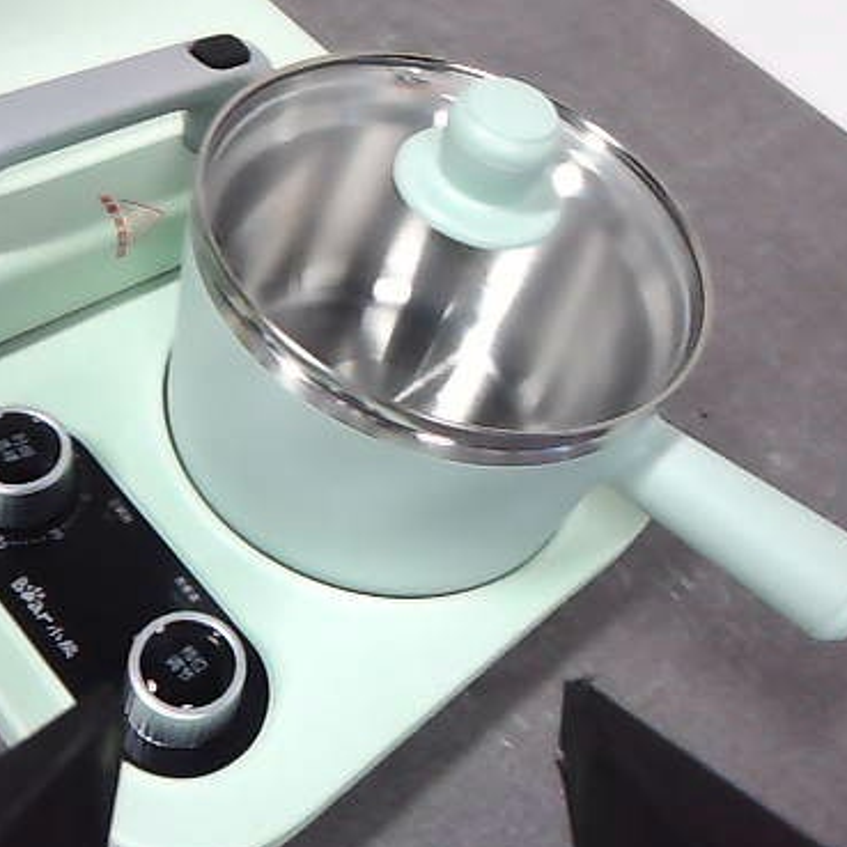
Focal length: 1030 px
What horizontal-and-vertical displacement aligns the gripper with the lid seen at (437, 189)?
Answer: Right by 1.0 in, then up by 1.6 in
